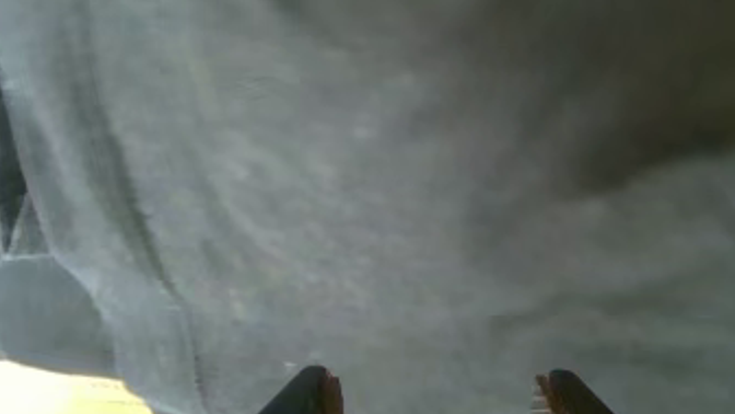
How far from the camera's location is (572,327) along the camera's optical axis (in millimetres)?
164

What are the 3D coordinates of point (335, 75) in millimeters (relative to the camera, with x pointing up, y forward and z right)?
(29, 154, -7)

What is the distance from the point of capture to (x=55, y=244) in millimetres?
219

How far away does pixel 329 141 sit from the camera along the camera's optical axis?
0.162 meters

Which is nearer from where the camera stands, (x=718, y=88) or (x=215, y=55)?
(x=718, y=88)

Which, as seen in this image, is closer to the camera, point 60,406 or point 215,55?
point 215,55

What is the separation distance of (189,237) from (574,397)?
13.8 centimetres

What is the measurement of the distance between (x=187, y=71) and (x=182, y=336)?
87 mm

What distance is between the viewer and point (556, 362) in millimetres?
172

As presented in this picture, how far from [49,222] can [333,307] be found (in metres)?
0.090

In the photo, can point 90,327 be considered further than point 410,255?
Yes

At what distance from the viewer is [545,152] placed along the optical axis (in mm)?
143

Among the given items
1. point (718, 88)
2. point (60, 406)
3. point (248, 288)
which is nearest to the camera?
point (718, 88)

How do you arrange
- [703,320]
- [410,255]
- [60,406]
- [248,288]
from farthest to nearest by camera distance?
[60,406]
[248,288]
[410,255]
[703,320]

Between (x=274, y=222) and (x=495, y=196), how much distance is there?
59mm

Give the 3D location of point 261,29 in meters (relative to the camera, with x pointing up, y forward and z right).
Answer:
(0.039, 0.156, -0.023)

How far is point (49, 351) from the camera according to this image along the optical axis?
0.260 metres

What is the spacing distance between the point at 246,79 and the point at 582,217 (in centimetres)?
8.1

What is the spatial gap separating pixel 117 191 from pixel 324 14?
0.086 m

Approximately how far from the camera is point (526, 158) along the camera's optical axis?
0.479ft

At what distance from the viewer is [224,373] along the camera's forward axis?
0.221m

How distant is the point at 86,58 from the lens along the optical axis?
0.604 ft

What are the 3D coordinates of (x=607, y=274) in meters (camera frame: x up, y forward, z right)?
(-0.015, 0.152, 0.052)
